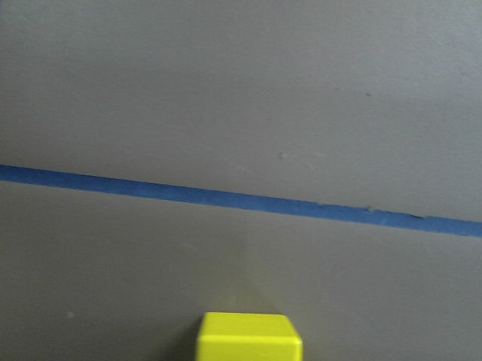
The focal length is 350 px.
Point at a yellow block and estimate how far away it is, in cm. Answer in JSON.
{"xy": [230, 336], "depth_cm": 17.1}
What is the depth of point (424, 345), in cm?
21.8
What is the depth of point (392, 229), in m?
0.226
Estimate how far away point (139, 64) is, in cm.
23.2
